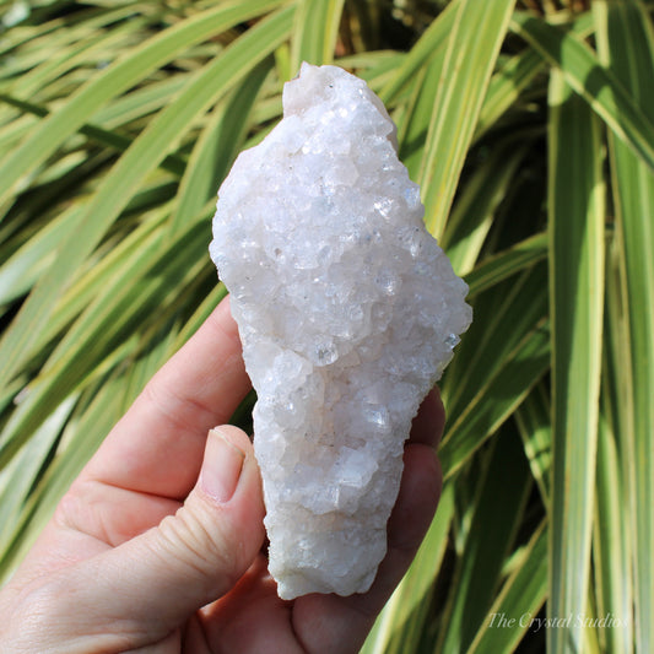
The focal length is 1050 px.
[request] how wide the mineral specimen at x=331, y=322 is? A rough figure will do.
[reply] 0.06 meters
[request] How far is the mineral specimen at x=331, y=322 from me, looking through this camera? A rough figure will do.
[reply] 0.26 meters
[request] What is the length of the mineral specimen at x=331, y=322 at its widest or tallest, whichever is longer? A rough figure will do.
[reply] 0.13 meters
